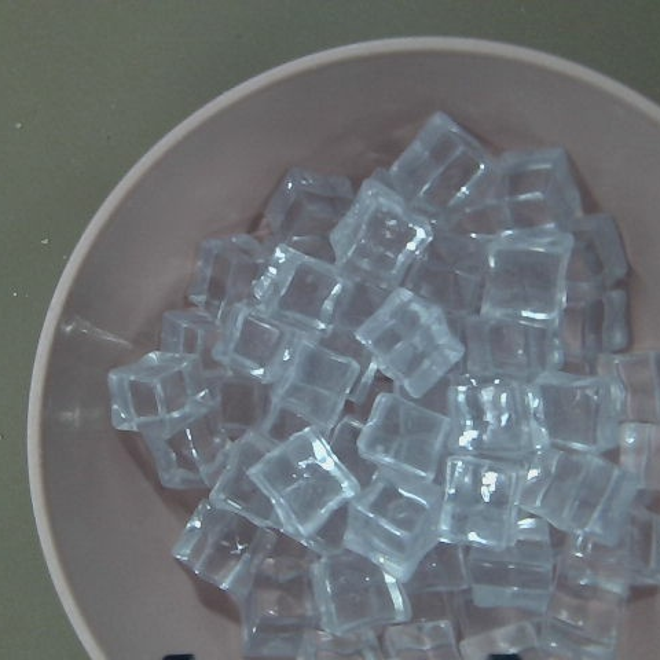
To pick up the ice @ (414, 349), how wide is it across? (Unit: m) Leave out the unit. 0.027
